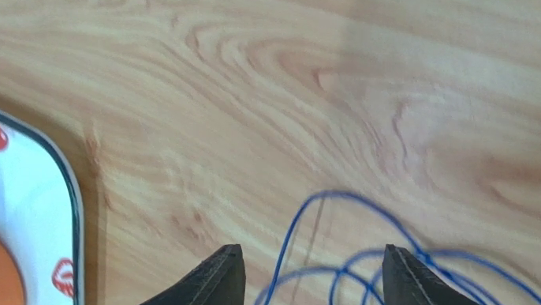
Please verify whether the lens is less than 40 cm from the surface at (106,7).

Yes

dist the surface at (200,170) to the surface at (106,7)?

10.5 cm

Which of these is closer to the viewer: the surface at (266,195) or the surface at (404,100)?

The surface at (404,100)

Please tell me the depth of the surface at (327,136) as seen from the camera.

22.4 cm

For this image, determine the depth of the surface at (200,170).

27.5 cm

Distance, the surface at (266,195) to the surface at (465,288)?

10.3 cm

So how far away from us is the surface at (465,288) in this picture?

19.7 cm

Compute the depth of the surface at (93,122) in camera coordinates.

32.2 cm

